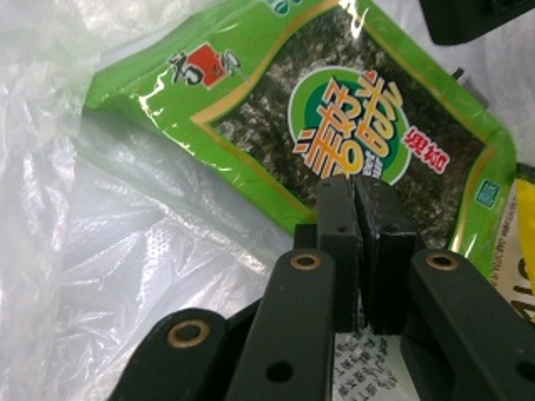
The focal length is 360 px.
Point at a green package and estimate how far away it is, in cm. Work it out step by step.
Pixel: (291, 87)
Edge pixels: (183, 25), (497, 222)
Span in pixels = √((497 − 183)² + (222 − 25)²) = 371 px
True span ≈ 13.9 cm
Distance = focal length × true span ÷ span in pixels = 360 × 13.9 ÷ 371 = 13.5 cm
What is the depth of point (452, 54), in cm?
18.8
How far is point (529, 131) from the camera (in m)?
0.186
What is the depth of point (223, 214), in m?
0.124
